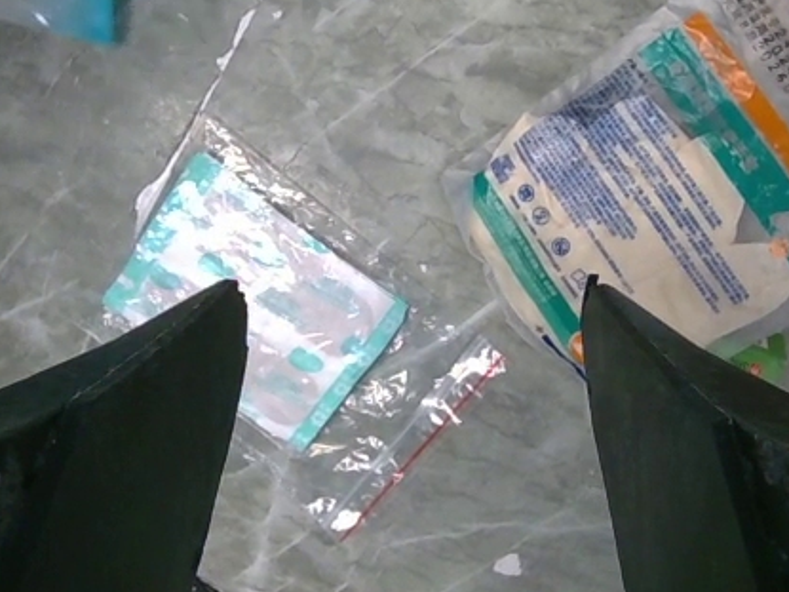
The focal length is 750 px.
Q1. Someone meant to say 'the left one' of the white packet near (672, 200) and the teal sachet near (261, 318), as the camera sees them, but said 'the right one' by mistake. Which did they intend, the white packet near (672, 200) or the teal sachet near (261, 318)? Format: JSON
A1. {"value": "the teal sachet"}

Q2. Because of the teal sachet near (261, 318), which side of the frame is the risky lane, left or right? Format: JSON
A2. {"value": "left"}

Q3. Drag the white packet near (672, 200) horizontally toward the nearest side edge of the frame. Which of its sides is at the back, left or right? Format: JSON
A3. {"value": "left"}

